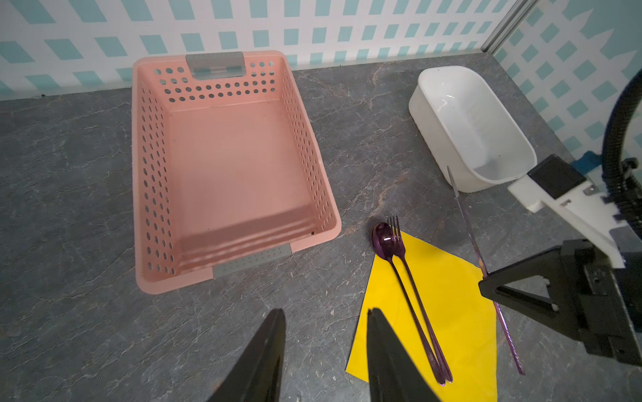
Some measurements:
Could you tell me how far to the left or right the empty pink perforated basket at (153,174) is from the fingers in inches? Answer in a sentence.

The horizontal offset in the image from the tool tip to the empty pink perforated basket at (153,174) is 8.4 in left.

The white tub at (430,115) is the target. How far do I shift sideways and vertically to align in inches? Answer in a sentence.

The lateral and vertical move bringing the gripper in line with the white tub at (430,115) is 7.8 in right and 0.9 in up.

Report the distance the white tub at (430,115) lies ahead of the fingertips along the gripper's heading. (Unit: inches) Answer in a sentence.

The gripper's remaining advance to be level with the white tub at (430,115) is 14.4 in.

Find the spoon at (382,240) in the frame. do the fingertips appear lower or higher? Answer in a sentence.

The fingertips are lower in the frame.

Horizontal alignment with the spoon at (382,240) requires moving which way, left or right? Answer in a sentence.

Horizontally, the spoon at (382,240) is offset from the gripper to the right.

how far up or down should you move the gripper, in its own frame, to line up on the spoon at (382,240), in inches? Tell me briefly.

Move the gripper 4.7 in down.

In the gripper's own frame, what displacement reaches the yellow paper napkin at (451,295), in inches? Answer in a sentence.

Move the gripper 7.7 in right, 7.7 in down and 7.0 in forward.

